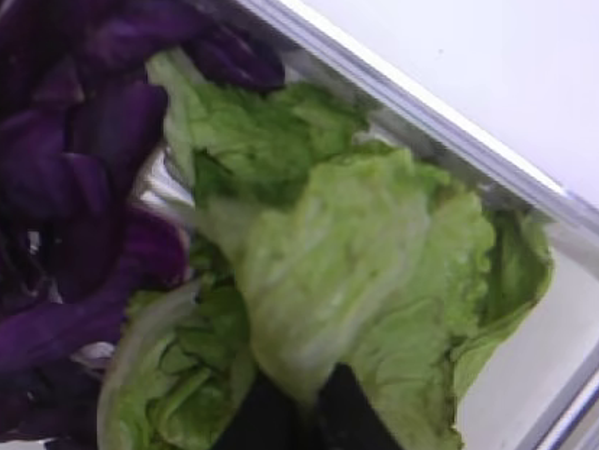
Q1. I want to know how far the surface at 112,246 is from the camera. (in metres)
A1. Roughly 0.177 m

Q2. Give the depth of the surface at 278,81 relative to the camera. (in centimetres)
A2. Roughly 16.7 cm

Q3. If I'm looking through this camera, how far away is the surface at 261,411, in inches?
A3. Roughly 3.9 in

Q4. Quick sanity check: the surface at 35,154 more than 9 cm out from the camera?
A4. Yes

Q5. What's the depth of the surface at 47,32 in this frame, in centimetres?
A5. Roughly 15.4 cm

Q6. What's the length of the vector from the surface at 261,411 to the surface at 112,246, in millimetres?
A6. Roughly 91 mm

